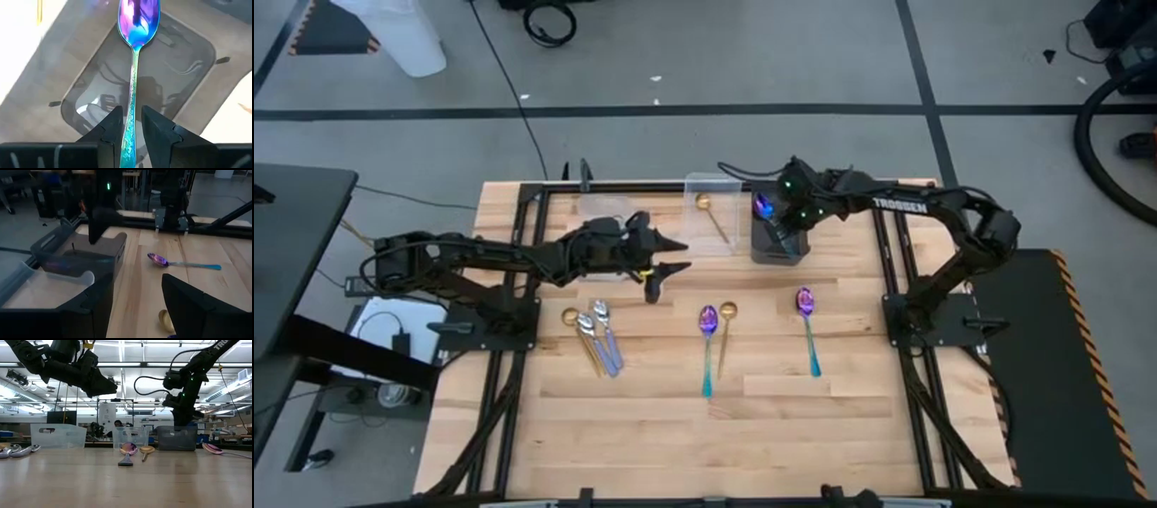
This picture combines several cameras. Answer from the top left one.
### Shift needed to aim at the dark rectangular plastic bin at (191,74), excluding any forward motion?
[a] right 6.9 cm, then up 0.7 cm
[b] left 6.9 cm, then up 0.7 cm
[a] right 6.9 cm, then up 0.7 cm

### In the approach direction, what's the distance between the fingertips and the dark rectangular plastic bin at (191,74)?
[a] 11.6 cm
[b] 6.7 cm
[b] 6.7 cm

